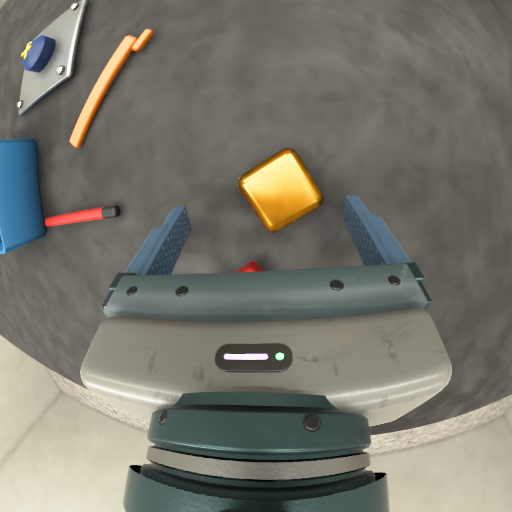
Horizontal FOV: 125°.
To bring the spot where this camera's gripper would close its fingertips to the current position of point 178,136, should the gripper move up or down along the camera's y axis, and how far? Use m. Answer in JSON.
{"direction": "up", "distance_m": 0.069}

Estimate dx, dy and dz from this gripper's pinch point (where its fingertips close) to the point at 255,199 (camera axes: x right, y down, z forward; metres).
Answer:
(-0.007, -0.008, 0.001)

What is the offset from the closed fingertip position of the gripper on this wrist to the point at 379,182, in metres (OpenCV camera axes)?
(0.091, -0.026, 0.000)

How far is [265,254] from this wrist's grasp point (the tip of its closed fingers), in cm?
4.6

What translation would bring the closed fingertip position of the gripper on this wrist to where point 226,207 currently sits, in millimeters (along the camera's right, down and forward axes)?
(-30, -8, 26)

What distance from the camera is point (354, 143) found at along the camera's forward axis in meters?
0.15

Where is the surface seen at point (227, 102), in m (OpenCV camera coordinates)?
(-0.023, -0.121, 0.158)

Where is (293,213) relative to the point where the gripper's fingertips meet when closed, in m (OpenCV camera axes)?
(0.020, 0.002, 0.000)

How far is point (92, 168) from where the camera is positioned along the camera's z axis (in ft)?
0.63

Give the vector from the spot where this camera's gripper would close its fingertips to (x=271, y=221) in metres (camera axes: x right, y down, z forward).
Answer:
(0.005, 0.007, 0.004)

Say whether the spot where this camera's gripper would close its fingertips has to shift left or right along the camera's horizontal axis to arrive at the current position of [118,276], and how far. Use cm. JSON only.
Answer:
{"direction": "left", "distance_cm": 7.2}

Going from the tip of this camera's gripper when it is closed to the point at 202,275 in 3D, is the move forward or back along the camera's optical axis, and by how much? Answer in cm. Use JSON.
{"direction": "back", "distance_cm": 8.0}

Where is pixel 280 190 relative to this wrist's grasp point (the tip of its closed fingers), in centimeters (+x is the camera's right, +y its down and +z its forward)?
(1.1, -1.4, -0.4)

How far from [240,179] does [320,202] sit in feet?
0.19

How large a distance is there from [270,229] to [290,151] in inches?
2.26

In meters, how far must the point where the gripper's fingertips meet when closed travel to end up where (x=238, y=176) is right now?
0.04

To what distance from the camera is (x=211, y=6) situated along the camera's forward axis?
0.405 ft

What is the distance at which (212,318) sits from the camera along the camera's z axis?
67 millimetres

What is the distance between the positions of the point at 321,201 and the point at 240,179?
0.06 meters

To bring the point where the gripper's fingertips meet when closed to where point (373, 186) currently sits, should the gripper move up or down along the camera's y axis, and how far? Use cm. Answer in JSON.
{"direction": "up", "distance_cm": 2.3}
